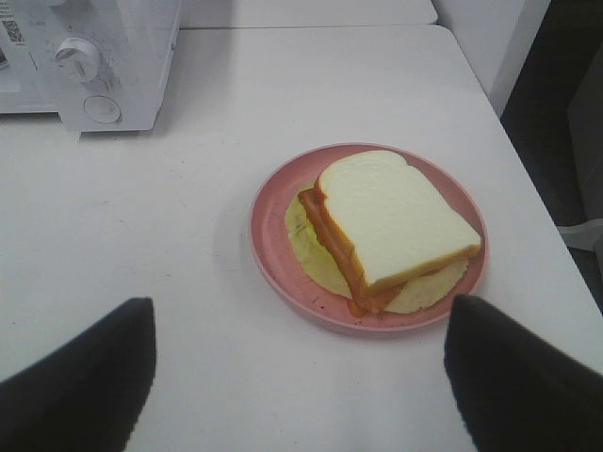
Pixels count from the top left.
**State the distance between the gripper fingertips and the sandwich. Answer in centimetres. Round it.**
28

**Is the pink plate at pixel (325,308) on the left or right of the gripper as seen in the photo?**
right

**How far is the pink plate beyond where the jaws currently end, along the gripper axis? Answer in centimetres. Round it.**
23

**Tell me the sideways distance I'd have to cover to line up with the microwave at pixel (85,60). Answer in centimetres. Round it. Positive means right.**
-19

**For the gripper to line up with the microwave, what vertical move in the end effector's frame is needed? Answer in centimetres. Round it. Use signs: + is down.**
-4

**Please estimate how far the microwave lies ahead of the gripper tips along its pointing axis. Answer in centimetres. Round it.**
35

